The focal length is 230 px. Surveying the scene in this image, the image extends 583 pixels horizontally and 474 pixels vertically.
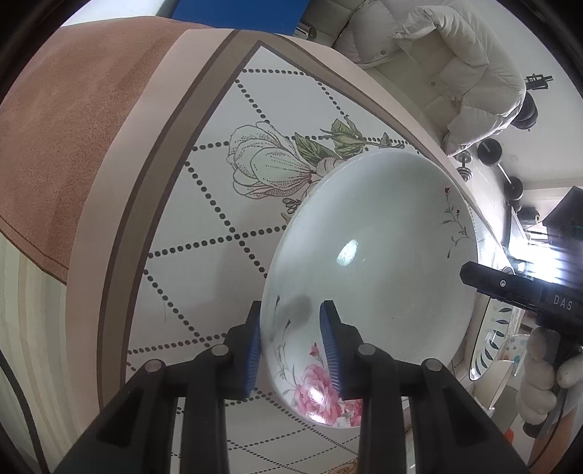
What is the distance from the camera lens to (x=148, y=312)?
0.107m

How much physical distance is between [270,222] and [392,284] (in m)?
0.099

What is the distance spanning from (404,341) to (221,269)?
0.147 meters

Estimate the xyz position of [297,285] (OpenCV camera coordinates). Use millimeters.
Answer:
(3, 26, 121)

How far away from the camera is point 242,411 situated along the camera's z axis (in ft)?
0.405

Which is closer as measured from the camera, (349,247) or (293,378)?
(293,378)

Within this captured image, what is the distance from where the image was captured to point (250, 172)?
12.7 cm

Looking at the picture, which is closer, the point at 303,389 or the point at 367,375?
the point at 367,375

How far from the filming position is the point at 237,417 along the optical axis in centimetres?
12.2

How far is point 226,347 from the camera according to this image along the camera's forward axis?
2.94 inches

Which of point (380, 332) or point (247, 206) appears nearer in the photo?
point (247, 206)

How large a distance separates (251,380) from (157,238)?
0.293 ft

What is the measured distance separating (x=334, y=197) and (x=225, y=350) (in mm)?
89

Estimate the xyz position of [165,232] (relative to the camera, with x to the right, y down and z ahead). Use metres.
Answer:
(-0.070, -0.003, 0.111)

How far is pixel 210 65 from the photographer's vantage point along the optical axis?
11.3 centimetres

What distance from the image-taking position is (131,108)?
99 millimetres

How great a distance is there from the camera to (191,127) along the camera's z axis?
0.114 m

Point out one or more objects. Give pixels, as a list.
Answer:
- jacket [438,53]
